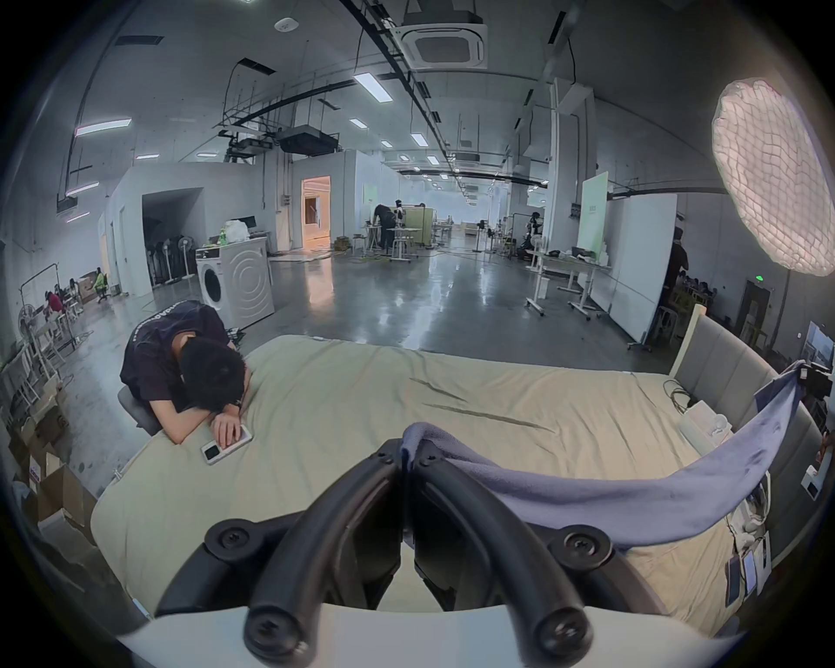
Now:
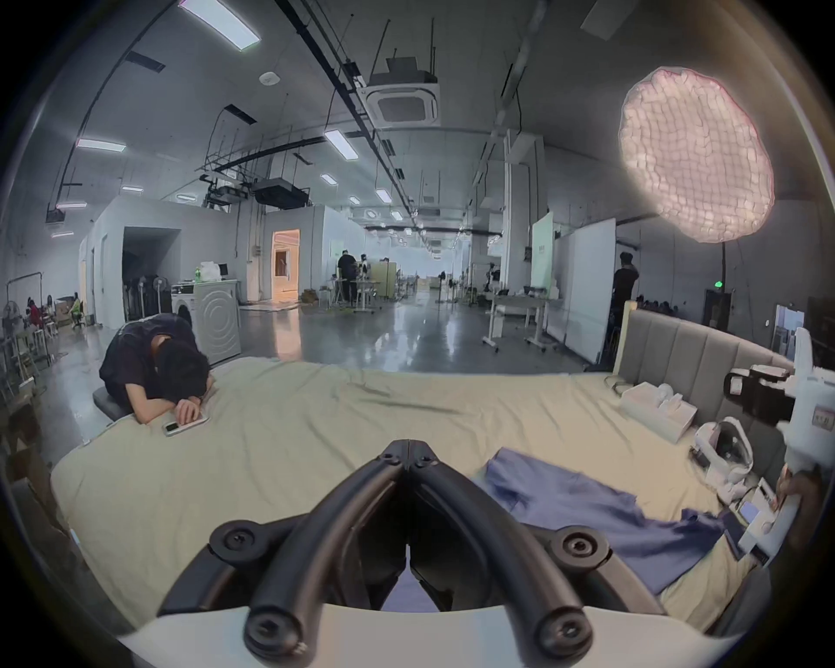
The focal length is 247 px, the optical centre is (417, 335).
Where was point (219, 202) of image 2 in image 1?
[242, 154]
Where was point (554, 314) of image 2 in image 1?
[601, 281]
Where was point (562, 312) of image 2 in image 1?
[609, 280]
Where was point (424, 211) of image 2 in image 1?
[461, 156]
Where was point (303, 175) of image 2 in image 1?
[331, 120]
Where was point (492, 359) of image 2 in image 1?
[536, 324]
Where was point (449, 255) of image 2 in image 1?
[485, 201]
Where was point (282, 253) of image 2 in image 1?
[312, 200]
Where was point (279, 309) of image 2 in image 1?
[311, 259]
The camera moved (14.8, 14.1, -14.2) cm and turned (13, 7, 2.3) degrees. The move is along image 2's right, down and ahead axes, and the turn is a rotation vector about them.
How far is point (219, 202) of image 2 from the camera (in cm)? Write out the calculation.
Same point in image 1: (242, 154)
Lens distortion: too large to triangulate
Estimated depth ≈ 488.9 cm
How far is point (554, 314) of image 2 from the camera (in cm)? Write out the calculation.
Same point in image 1: (601, 281)
Lens distortion: too large to triangulate
Estimated depth ≈ 384.6 cm
